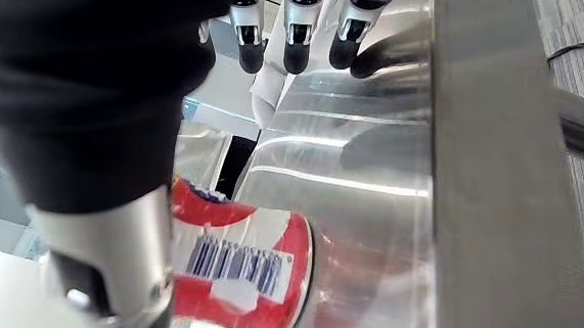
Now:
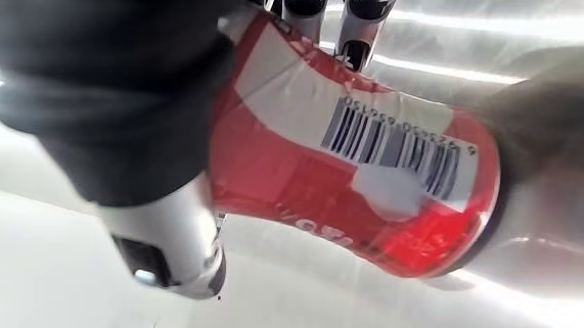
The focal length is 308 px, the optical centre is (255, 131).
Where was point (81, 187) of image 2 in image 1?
on the gripper
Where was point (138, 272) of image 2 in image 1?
on the gripper
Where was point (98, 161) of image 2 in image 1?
on the gripper
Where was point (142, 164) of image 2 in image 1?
on the gripper
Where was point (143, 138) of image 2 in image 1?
on the gripper
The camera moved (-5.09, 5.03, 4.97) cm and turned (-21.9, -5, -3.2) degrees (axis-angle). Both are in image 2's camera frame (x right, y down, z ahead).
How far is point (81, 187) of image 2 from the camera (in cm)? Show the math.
In image 1: it moves with the camera, so can't triangulate
Depth by eye: about 6.6 cm
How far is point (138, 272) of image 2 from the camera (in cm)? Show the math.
In image 1: it moves with the camera, so can't triangulate
Depth by eye: about 7.9 cm
